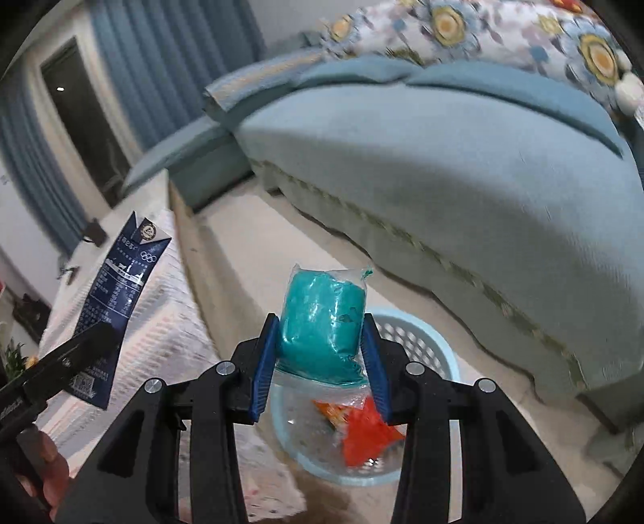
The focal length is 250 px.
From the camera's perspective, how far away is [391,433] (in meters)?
0.328

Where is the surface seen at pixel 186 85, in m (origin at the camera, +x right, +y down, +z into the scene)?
(-1.240, -1.617, 1.584)

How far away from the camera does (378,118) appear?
495 millimetres

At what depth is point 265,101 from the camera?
1.031m

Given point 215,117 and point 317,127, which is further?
point 215,117

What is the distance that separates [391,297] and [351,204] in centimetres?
28.0

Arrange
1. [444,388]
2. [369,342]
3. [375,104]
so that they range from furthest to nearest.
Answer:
[375,104] → [369,342] → [444,388]

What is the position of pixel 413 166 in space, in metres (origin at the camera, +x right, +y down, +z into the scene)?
(0.160, -0.166, 0.388)

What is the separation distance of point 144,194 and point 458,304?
1161 millimetres

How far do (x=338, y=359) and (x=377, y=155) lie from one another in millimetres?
436

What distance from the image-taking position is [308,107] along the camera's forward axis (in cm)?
72.3

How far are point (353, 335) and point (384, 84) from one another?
33.58 inches

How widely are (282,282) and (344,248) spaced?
0.242 meters

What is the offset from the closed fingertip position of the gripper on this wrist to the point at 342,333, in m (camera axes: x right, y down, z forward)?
(0.008, -0.005, -0.024)

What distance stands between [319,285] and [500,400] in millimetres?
93

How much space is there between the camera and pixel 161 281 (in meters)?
0.343

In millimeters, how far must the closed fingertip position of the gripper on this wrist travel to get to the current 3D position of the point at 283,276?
728

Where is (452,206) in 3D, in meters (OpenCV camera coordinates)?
(0.218, -0.093, 0.367)

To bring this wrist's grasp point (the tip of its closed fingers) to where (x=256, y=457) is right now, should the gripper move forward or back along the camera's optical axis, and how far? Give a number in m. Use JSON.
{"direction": "forward", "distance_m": 0.031}

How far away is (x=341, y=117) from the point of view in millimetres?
569

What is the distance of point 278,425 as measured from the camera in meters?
0.299

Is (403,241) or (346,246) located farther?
(346,246)

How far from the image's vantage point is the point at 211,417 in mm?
52

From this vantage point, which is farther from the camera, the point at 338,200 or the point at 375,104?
the point at 338,200

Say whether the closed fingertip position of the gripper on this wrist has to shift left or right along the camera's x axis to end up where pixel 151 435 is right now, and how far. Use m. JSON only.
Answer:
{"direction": "left", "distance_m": 0.045}

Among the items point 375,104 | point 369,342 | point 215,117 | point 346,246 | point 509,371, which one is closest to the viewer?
point 369,342

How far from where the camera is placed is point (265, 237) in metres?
1.022
